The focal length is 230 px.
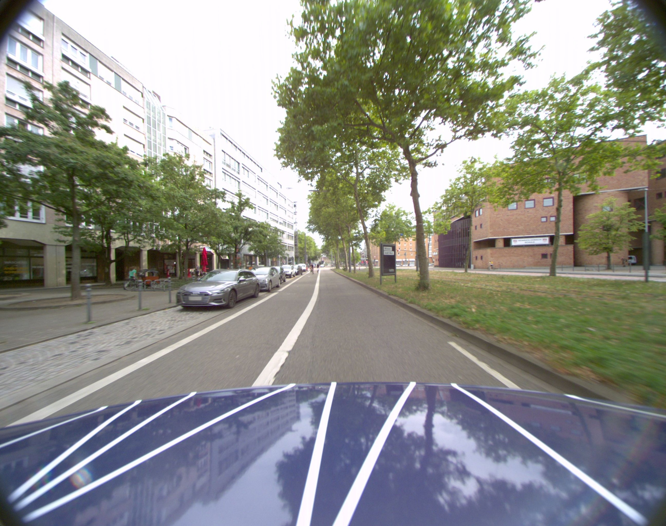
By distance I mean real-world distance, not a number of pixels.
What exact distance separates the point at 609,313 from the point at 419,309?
4752 mm

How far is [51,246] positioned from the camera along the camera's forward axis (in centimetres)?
1739

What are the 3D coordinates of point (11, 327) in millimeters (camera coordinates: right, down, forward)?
(-8990, 1720, 6514)

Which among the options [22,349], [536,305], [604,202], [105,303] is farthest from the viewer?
[604,202]

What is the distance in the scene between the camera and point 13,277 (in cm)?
1792

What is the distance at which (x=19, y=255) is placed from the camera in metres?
17.9

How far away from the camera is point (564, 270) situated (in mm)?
34265

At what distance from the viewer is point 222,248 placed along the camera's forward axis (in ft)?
98.4

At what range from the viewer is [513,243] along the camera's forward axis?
144ft

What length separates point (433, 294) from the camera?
958cm

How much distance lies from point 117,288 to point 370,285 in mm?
17625

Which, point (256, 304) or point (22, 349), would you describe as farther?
point (256, 304)

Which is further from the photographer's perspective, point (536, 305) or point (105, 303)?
point (105, 303)

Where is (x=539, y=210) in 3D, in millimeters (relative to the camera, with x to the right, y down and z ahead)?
(36955, -9971, 42044)

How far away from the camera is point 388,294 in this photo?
10.4 metres

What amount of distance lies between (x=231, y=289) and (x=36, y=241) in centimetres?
1909

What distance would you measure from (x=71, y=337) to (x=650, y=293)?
785 inches

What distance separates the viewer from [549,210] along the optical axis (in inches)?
1632

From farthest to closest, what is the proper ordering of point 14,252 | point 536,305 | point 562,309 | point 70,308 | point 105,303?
1. point 14,252
2. point 105,303
3. point 70,308
4. point 536,305
5. point 562,309

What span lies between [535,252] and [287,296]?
162 ft

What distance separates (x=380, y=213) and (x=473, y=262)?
42558mm

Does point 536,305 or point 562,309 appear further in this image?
point 536,305

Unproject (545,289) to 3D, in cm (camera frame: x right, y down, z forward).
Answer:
(1121, 124, 1240)
